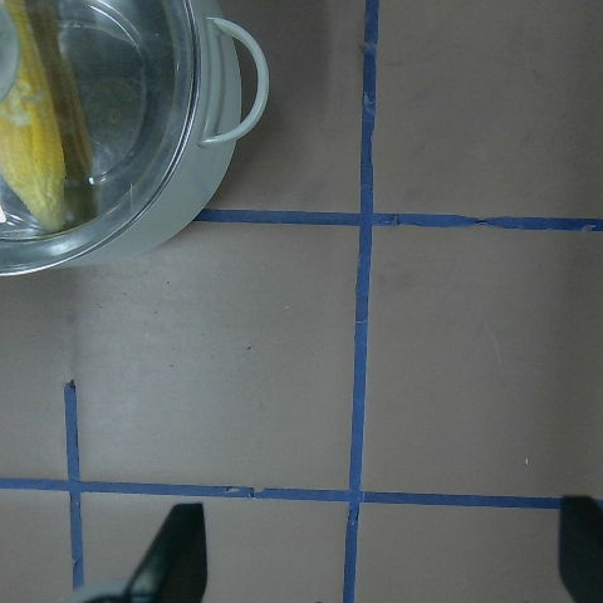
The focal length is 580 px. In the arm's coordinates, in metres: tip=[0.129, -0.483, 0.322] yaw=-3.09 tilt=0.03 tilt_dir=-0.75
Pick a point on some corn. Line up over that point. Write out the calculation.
Corn: pixel (21, 131)
Going straight down, the gripper lands at: (359, 336)
Error right in the picture ≈ -0.217 m
Error up in the picture ≈ 0.153 m
Picture right, in the arm's axes = (cos(yaw), sin(yaw)) = (cos(-3.09), sin(-3.09)) = (-0.999, -0.052)
Picture up, in the arm's axes = (-sin(yaw), cos(yaw)) = (0.052, -0.999)
Move = error right · picture right + error up · picture up = -0.217 · (-0.999, -0.052) + 0.153 · (0.052, -0.999) = (0.225, -0.142) m
New position = tip + move = (0.129, -0.483) + (0.225, -0.142) = (0.354, -0.625) m
Distance to move = √(0.225² + (-0.142)²) = 0.266 m
Already lined up (within 0.02 m)? 0.266 ≥ 0.02, so no
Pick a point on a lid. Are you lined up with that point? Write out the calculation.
Lid: pixel (49, 162)
Going straight down, the gripper lands at: (359, 336)
Error right in the picture ≈ -0.206 m
Error up in the picture ≈ 0.134 m
Picture right, in the arm's axes = (cos(yaw), sin(yaw)) = (cos(-3.09), sin(-3.09)) = (-0.999, -0.052)
Picture up, in the arm's axes = (-sin(yaw), cos(yaw)) = (0.052, -0.999)
Move = error right · picture right + error up · picture up = -0.206 · (-0.999, -0.052) + 0.134 · (0.052, -0.999) = (0.213, -0.123) m
New position = tip + move = (0.129, -0.483) + (0.213, -0.123) = (0.342, -0.606) m
Distance to move = √(0.213² + (-0.123)²) = 0.246 m
Lined up (within 0.02 m)? 0.246 ≥ 0.02, so no
